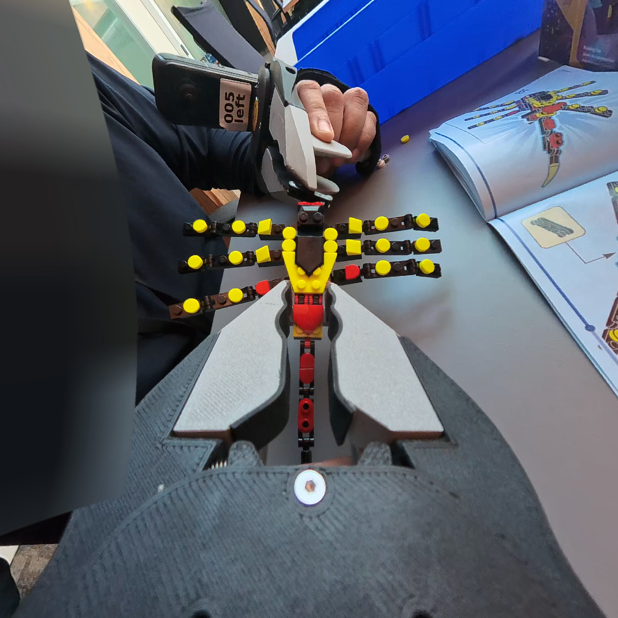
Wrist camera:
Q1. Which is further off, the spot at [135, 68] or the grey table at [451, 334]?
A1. That would be the spot at [135, 68].

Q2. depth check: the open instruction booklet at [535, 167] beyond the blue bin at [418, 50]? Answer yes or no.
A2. No.

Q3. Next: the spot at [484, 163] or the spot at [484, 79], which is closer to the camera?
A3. The spot at [484, 163], by the look of it.

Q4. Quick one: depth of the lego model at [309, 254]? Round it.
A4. About 15 cm from the camera.

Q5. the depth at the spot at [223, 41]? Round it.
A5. Estimated at 87 cm.

